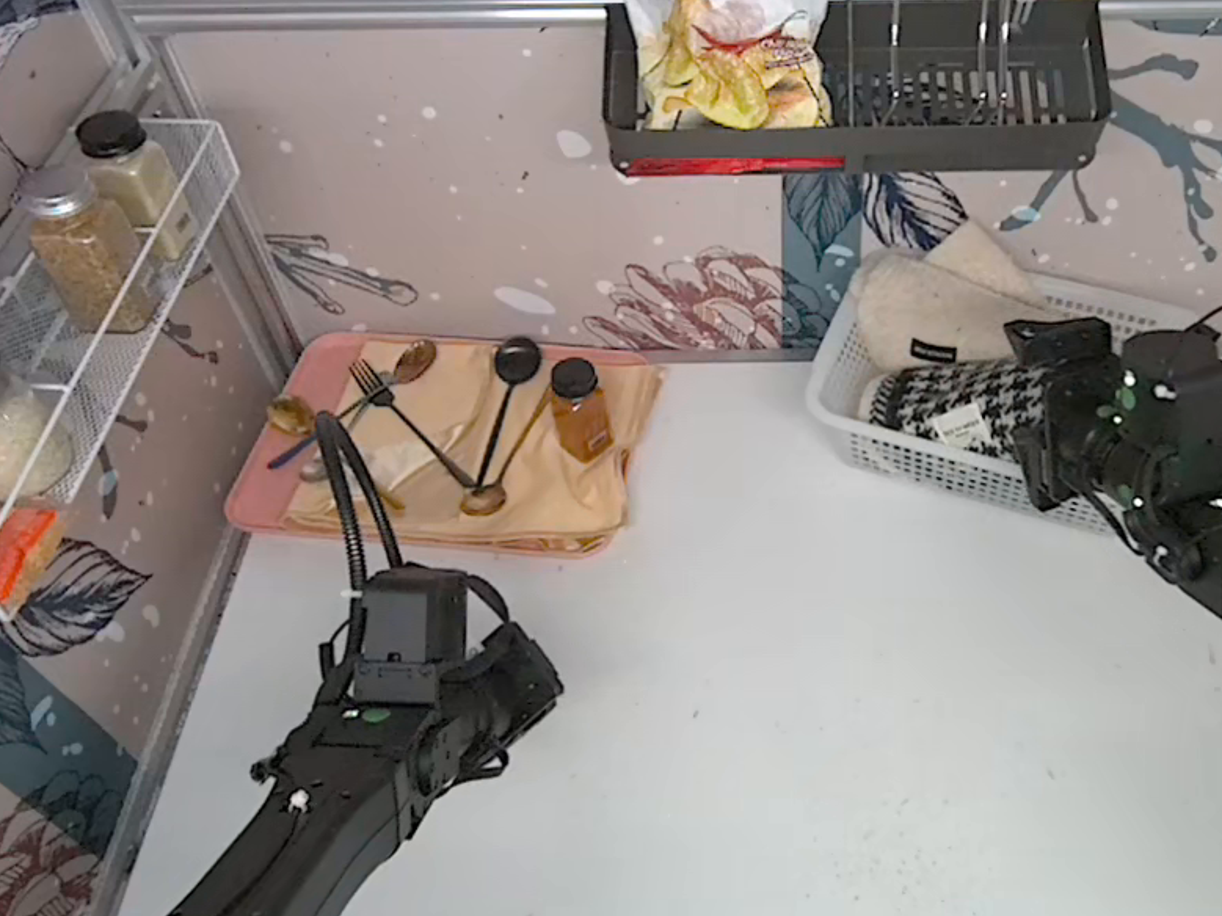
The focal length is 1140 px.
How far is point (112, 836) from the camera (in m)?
0.95
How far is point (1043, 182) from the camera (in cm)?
115.5
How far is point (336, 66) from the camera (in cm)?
101.5
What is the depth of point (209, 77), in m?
1.03
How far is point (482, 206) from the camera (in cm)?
114.9
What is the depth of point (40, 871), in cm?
86.1
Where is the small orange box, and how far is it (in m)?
(5, 549), 0.668 m
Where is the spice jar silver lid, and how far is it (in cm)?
(90, 253), 76.3 cm
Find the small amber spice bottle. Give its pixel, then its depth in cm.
(582, 428), 109.9 cm
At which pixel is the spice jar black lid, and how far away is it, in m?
(126, 171), 0.816 m
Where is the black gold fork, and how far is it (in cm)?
(367, 381), 120.3 cm
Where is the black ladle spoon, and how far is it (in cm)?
(518, 361), 121.6 cm
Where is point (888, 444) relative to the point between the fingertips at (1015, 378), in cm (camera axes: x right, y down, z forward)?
-8.6, 5.2, 14.9
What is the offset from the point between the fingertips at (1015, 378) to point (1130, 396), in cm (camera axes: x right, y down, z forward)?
3.0, 2.3, -19.6
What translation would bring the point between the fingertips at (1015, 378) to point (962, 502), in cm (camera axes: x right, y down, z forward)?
-1.4, 10.6, 17.6
